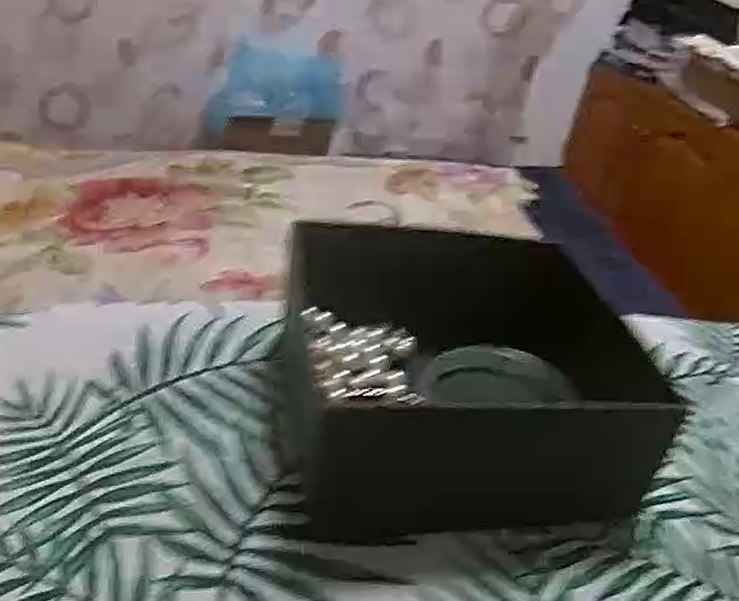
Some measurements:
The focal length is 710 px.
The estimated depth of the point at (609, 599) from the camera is 21.2cm.
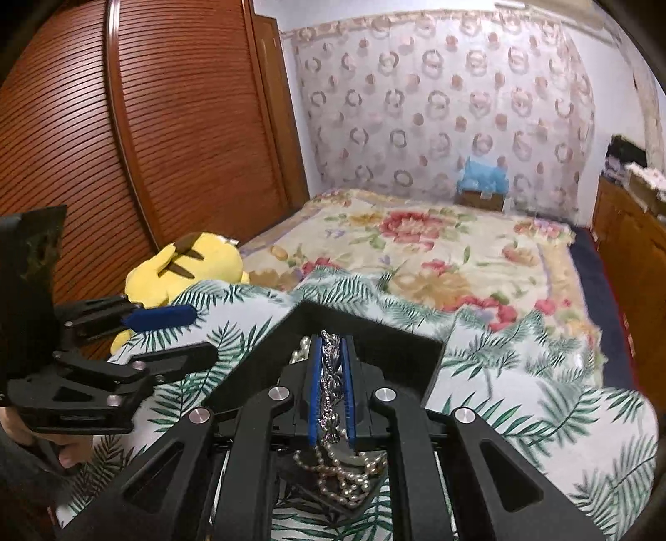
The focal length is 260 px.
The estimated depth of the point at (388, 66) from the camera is 132.5cm.
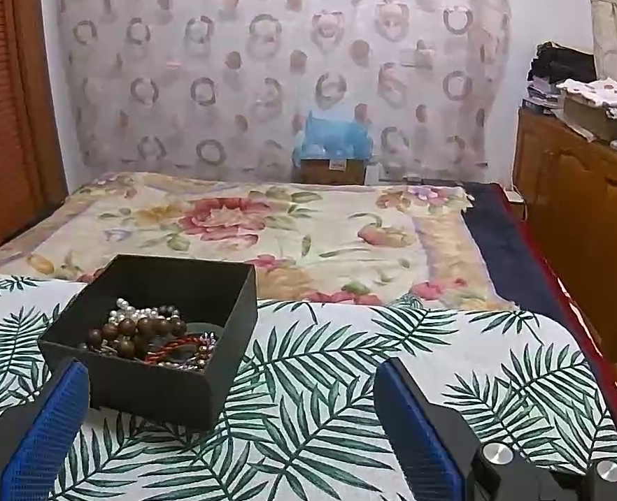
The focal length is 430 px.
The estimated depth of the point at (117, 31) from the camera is 184.0cm.
